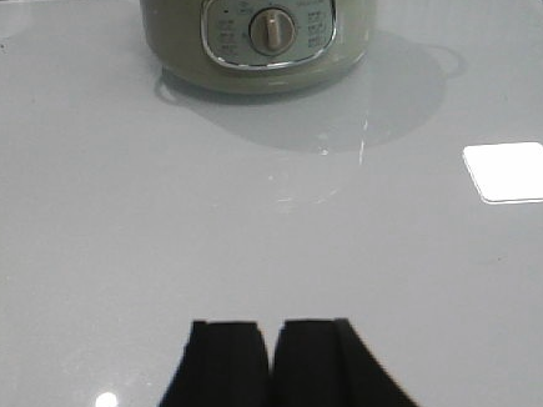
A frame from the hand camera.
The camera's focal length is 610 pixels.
For my depth test, please say which of the point at [446, 239] and the point at [308, 114] is the farther object. the point at [308, 114]
For my depth test, please say which of the point at [96, 8] and the point at [94, 157] is the farther object. the point at [96, 8]
For my depth test, please say which of the point at [197, 49] and the point at [195, 246] is the farther object. the point at [197, 49]
Using depth, how far is the point at [446, 239] from the point at [195, 246]? 18.9 cm
Along the viewing direction, how far away is the point at [539, 84]? 62.3 cm
What is the distance between the point at [197, 49] and the point at [539, 84], measured point to point? 34.2 cm
Report the point-to-point distance between the point at [96, 8] and the point at [308, 114]. 37.0 cm
